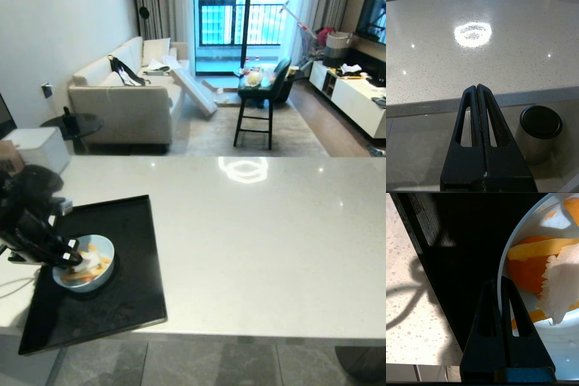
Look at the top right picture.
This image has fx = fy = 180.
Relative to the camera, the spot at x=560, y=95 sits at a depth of 36.2 cm.
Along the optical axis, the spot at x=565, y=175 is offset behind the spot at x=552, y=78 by 63.2 cm.
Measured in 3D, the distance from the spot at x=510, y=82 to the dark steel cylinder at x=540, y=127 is 61.3 cm.
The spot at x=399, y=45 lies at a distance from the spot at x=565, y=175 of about 103.1 cm.
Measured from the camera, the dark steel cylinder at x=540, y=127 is 90.1 cm away.
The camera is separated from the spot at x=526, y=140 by 93.6 cm.
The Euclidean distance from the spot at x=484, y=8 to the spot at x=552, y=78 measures 37.8 cm.
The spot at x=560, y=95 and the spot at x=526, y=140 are 62.3 cm apart.
